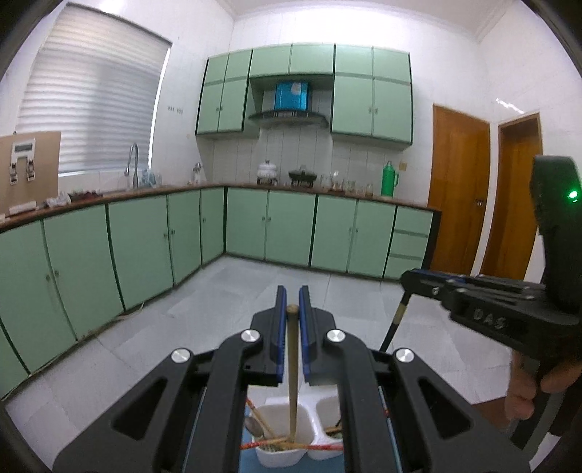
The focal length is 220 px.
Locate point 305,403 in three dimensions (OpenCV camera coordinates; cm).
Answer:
(1.7, 20.5, 22.3)

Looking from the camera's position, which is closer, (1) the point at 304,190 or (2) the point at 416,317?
(2) the point at 416,317

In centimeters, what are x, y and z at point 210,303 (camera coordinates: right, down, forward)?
(-57.2, 45.5, 145.9)

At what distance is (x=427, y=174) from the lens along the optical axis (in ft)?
6.96

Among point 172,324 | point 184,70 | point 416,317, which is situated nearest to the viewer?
point 172,324

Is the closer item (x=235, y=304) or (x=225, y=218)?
(x=235, y=304)

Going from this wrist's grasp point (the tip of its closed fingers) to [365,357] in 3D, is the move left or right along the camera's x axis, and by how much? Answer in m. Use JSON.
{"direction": "right", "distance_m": 0.026}

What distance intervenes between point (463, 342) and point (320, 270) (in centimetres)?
150.7

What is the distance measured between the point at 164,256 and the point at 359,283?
1664mm

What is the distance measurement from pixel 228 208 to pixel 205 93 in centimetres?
144.7

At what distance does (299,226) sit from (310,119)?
105.5 centimetres

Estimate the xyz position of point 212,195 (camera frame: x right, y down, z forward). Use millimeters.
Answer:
(-745, -410, 1994)

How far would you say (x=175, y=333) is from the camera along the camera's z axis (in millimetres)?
1090

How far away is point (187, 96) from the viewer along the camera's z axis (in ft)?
6.26

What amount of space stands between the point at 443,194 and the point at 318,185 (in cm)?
148.5

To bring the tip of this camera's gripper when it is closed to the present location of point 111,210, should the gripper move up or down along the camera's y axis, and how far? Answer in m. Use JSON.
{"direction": "up", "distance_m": 0.195}

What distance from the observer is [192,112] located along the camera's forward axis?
2075mm

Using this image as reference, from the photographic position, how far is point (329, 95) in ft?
7.12

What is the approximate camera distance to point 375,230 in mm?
1903

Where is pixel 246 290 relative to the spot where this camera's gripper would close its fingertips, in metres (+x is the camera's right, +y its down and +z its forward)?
(-0.362, 0.371, 1.581)

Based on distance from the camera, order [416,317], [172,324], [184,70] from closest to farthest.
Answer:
1. [172,324]
2. [416,317]
3. [184,70]

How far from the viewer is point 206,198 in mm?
1891

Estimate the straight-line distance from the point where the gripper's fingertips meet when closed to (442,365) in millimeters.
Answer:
1362

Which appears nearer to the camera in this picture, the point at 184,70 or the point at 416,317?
the point at 416,317

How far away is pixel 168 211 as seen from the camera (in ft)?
4.63

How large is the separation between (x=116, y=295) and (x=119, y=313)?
0.12 meters

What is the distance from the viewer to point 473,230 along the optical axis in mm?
2098
